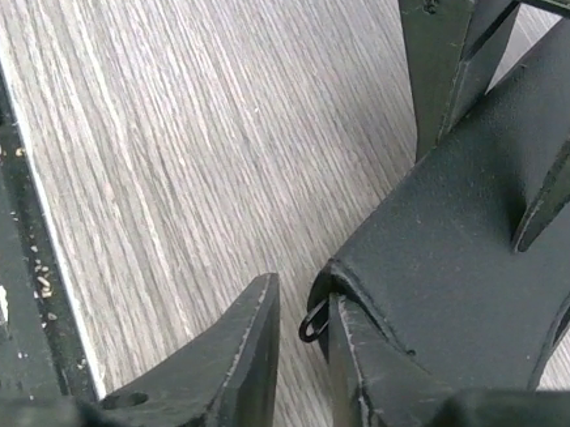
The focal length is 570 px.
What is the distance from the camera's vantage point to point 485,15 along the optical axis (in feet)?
0.536

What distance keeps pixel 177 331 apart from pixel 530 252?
12.2cm

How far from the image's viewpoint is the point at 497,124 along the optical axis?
7.68 inches

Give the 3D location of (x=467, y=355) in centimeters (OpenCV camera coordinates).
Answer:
(5.3, 4.1, 16.0)

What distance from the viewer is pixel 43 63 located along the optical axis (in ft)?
0.649

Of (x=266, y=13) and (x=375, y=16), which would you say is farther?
(x=375, y=16)

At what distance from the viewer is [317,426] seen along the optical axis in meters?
0.179

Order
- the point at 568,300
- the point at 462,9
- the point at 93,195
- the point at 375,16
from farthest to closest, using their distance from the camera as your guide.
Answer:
the point at 375,16 → the point at 568,300 → the point at 93,195 → the point at 462,9

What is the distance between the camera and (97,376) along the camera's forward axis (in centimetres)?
16.2

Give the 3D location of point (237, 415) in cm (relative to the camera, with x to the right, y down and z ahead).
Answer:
(-0.6, 2.6, 7.3)

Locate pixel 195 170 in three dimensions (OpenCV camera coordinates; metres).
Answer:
(-0.031, -0.015, 0.202)

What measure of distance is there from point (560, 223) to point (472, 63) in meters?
0.081

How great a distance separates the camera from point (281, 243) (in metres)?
0.202

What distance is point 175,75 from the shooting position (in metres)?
0.215

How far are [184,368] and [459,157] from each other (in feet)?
0.396

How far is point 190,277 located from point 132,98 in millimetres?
69

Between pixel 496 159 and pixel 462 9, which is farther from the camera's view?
pixel 496 159

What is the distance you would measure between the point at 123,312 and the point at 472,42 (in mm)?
131

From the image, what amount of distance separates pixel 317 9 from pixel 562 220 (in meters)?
0.139

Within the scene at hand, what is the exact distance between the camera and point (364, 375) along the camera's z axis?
87mm

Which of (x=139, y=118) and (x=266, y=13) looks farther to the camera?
(x=266, y=13)

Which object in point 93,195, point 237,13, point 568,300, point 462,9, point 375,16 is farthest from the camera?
point 375,16

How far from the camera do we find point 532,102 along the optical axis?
21.3 centimetres
